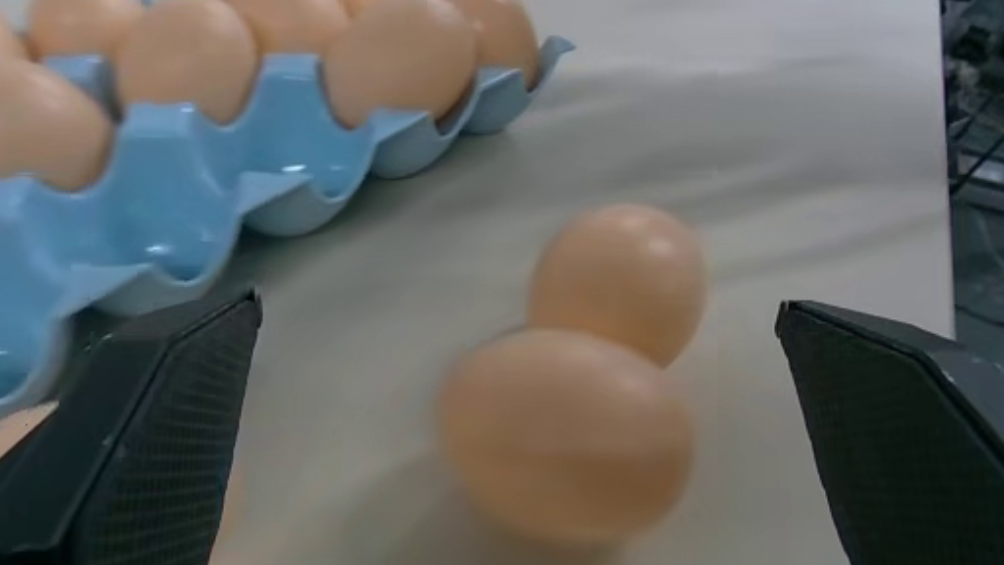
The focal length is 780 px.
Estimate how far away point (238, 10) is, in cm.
25.1
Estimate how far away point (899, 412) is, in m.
0.07
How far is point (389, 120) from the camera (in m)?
0.23
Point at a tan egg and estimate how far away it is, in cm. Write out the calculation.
Location: (189, 51)
Endpoints: (123, 44), (257, 66)
Apparent size = sqrt((257 - 123)**2 + (66 - 44)**2) = 136 px
Actual size ~ 4.0 cm
Distance = focal length * actual size / apparent size = 780 * 4.0 / 136 = 22.9 cm
